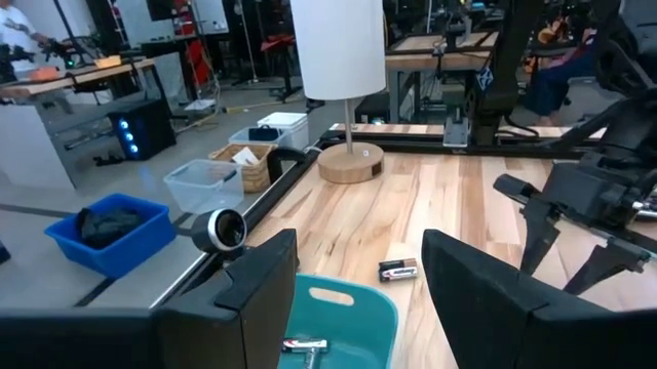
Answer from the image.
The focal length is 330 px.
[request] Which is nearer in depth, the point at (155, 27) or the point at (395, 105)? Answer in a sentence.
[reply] Comparing the point at (155, 27) with the point at (395, 105), the nearer to the camera is the point at (395, 105).
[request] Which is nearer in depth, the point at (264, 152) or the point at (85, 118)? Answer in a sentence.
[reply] Comparing the point at (264, 152) with the point at (85, 118), the nearer to the camera is the point at (264, 152).
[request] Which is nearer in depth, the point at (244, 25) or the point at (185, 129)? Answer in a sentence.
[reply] Comparing the point at (244, 25) with the point at (185, 129), the nearer to the camera is the point at (185, 129).
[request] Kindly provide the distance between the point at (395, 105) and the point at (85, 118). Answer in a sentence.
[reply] The straight-line distance between the point at (395, 105) and the point at (85, 118) is 3.0 meters.
